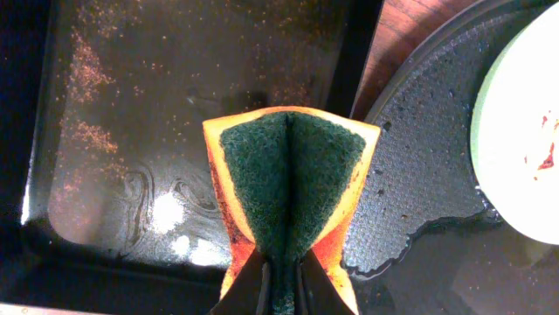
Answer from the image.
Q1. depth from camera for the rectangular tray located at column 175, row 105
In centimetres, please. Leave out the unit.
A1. 18.2

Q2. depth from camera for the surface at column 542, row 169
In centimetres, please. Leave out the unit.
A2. 22.0

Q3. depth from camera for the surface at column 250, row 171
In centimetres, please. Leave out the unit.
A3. 8.4

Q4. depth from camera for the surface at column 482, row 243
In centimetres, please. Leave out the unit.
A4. 23.2

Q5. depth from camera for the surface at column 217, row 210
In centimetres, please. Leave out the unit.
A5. 19.7

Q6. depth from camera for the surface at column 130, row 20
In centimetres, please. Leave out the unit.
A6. 17.0

